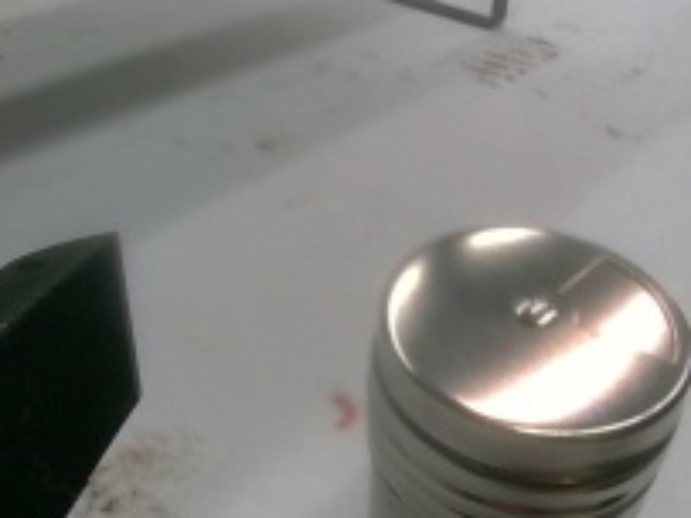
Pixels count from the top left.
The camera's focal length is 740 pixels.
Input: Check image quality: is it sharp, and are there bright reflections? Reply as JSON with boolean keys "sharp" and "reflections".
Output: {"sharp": false, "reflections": true}
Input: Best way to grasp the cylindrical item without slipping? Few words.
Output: Grip around the sides, gently but firmly
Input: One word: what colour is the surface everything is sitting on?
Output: White
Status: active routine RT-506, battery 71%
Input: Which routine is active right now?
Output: Routine RT-506
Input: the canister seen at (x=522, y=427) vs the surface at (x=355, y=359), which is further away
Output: surface at (x=355, y=359)
